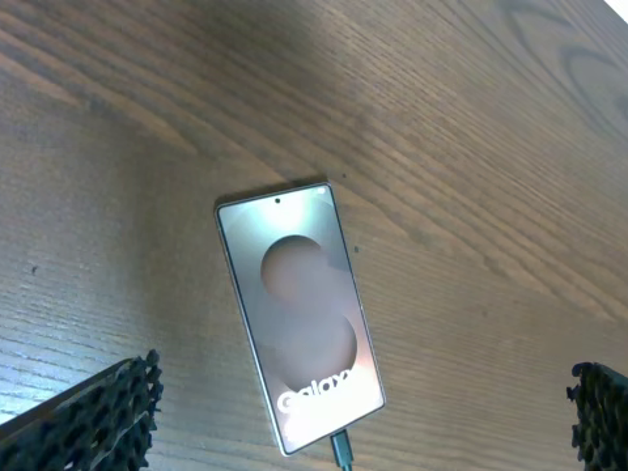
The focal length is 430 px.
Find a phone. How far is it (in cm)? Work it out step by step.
Pixel: (301, 309)
Endpoints: (271, 194), (333, 431)
Size in the image = sqrt((333 - 271)^2 + (431 - 194)^2) = 245 px
Physical size ≈ 15.9 cm
Distance from the camera = focal length * physical size / size in the image = 430 * 15.9 / 245 = 27.9 cm
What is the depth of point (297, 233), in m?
0.273
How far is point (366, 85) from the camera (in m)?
0.318
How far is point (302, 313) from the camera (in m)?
0.273
